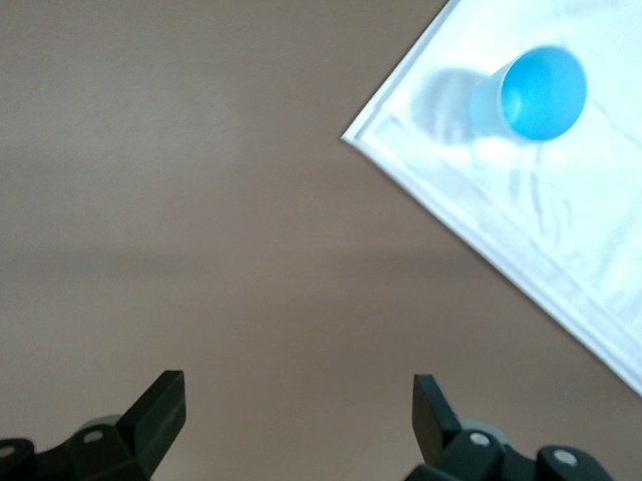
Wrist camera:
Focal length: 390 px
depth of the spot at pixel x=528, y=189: 39.7 cm.
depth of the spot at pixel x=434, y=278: 40.7 cm.
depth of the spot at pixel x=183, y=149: 35.8 cm.
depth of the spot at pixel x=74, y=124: 34.5 cm.
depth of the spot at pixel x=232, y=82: 35.0 cm.
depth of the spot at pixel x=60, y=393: 39.5 cm.
